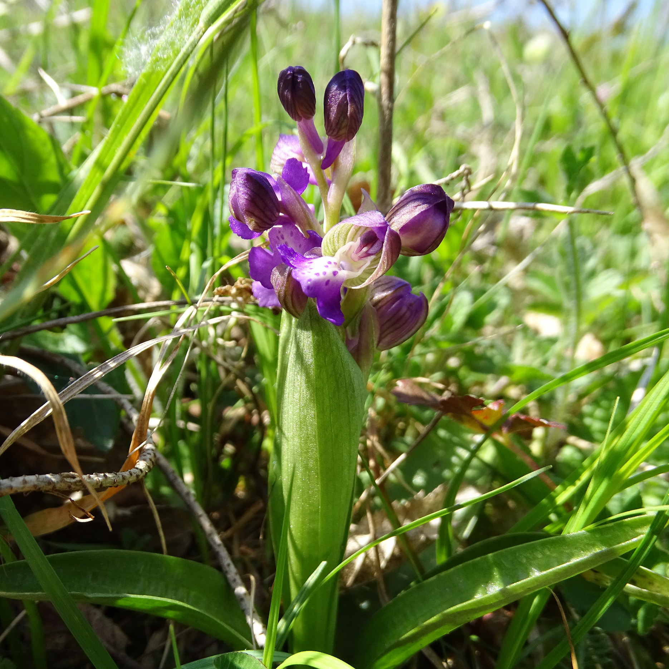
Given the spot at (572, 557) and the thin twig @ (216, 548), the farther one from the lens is the thin twig @ (216, 548).
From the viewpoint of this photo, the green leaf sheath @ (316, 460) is 136 millimeters away.
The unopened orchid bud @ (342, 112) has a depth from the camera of 136 millimeters.
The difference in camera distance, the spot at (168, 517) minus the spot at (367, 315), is 41 millimeters.
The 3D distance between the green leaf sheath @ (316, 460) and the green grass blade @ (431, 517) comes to 21 millimeters.
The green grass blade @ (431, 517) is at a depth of 131 millimeters.
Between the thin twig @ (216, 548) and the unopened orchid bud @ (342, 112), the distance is 82 millimeters.
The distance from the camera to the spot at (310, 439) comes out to 135 millimeters.
